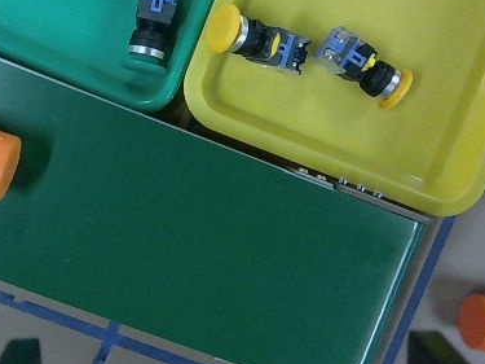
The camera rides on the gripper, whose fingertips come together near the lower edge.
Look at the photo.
Input: Give the along-axis distance from the fingertip plane to the green buttons seen at (154, 13). A rough figure will do.
Output: 316mm
Input: Let me know the depth of the yellow buttons seen at (259, 39). A rough figure will do.
Output: 458mm
Input: Find the left/right offset of the green buttons seen at (154, 13) relative to the tips of the gripper. A rough figure will do.
Output: left 29mm
Input: Which horizontal and vertical shift centers the end effector on the yellow buttons seen at (259, 39)? A rough figure will do.
Output: right 51mm, up 94mm
Input: Is the green buttons seen at (154, 13) higher or lower than the gripper's aim point in the wrist camera, and by what distance? A rough figure will do.
Output: up 114mm
